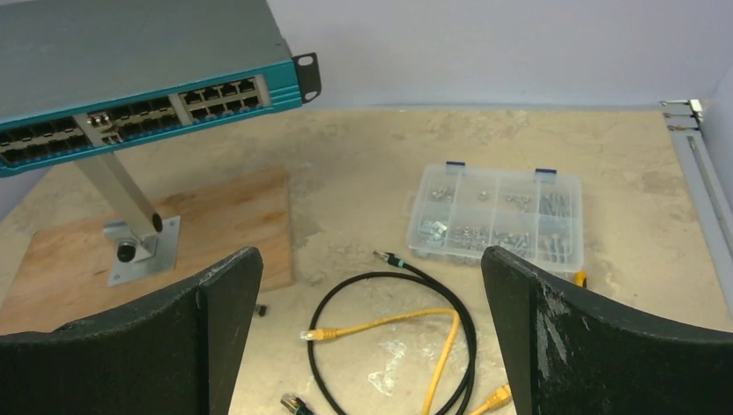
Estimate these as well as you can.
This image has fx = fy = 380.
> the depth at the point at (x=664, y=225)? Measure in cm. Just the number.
45.9
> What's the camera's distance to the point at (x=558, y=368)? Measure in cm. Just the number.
8.7
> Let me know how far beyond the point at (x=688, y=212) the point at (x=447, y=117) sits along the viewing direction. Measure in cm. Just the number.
18.6
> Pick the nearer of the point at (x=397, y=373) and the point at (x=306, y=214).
point at (x=397, y=373)
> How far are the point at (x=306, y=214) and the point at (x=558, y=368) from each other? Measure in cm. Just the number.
50.9
